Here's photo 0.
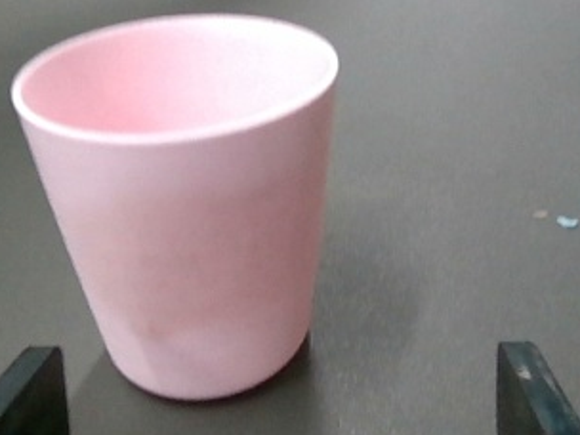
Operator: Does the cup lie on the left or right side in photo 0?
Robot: Left.
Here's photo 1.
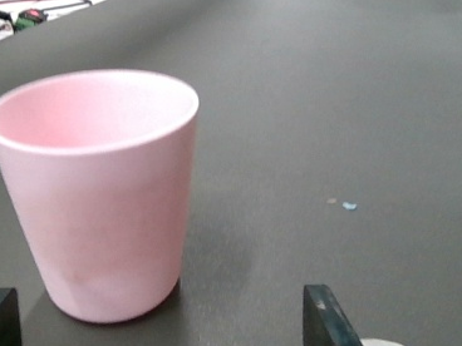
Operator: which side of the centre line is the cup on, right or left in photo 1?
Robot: Left.
